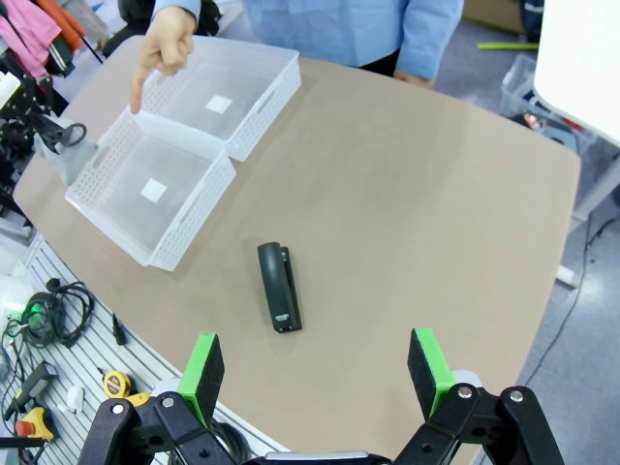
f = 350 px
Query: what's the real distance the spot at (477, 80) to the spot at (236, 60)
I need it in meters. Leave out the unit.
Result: 1.528
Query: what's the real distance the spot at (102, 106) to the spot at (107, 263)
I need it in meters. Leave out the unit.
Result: 0.458
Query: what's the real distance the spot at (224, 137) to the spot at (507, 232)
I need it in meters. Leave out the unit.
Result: 0.491
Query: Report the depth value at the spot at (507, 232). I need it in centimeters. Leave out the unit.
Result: 44.2
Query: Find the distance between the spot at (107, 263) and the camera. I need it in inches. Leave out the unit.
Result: 22.3
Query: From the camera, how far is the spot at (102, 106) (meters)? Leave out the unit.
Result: 0.747
